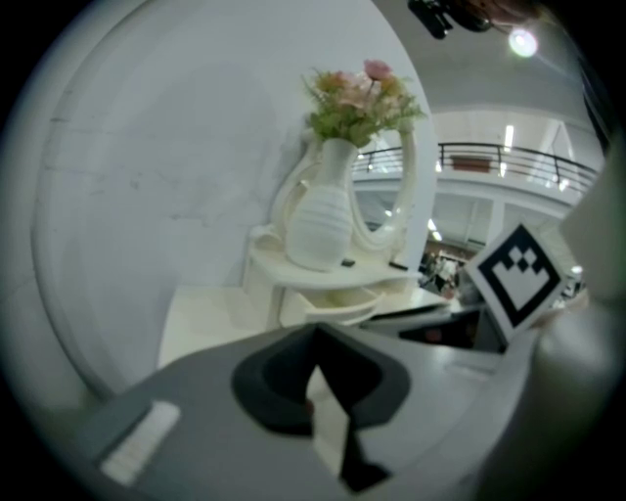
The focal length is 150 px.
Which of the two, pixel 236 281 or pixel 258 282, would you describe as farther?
pixel 236 281

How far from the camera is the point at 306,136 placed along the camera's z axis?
0.872 ft

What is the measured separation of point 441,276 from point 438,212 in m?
1.883

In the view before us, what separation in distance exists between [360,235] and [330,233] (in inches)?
9.29

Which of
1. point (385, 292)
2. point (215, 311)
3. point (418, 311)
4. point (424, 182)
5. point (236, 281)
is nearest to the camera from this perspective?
point (418, 311)

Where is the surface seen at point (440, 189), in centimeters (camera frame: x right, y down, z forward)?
(271.3, -131.9, 245.7)

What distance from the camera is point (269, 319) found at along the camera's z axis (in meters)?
0.178

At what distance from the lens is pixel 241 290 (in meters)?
0.266

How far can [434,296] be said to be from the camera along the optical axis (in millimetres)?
583

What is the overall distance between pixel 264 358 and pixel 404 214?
0.709 metres

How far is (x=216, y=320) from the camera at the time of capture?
0.560 ft

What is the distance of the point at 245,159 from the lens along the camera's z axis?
8.91 inches

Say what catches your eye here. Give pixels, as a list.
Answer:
- drawer (338, 305)

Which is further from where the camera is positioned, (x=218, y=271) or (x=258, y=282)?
(x=218, y=271)

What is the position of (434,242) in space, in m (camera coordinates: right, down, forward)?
(4.569, -0.321, 4.680)

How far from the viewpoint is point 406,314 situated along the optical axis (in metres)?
0.160

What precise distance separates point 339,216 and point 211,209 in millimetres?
211

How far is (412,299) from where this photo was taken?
471mm
